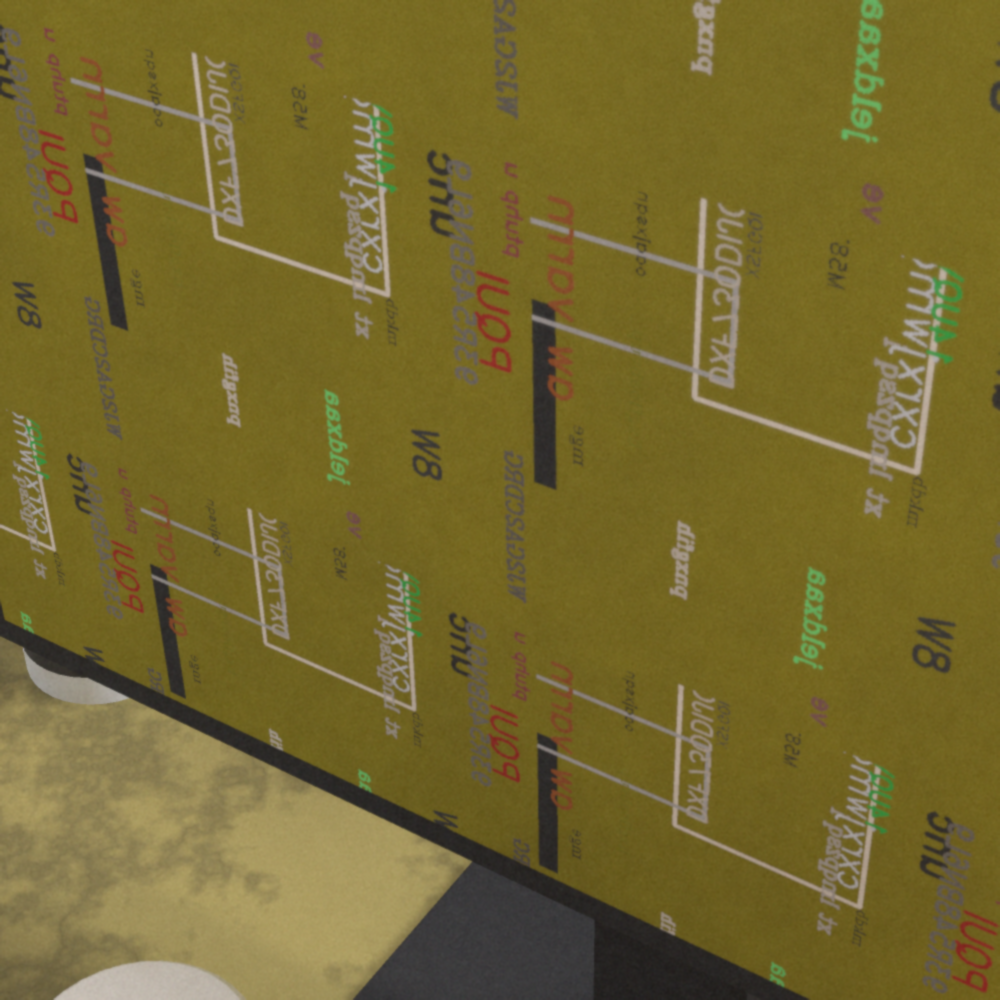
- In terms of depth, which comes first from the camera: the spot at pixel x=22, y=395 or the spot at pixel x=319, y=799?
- Comparing the spot at pixel x=22, y=395 with the spot at pixel x=319, y=799, the nearer to the camera is the spot at pixel x=22, y=395.
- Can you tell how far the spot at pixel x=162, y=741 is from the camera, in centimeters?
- The spot at pixel x=162, y=741 appears at a camera distance of 82.4 cm.
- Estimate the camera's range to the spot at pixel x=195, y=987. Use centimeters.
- The picture puts the spot at pixel x=195, y=987 at a depth of 55.1 cm.
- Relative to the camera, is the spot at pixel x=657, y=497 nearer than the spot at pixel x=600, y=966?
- Yes
